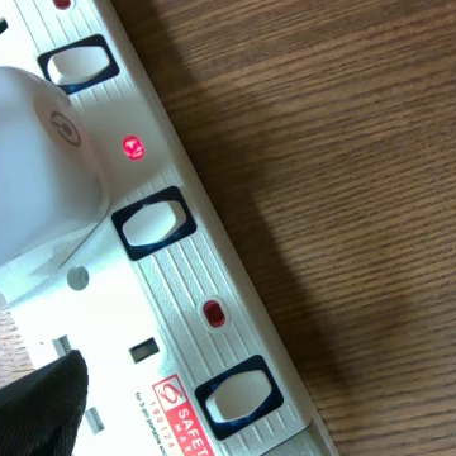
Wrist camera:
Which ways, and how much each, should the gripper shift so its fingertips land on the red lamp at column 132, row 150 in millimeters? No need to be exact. 44mm left / 42mm up / 45mm forward
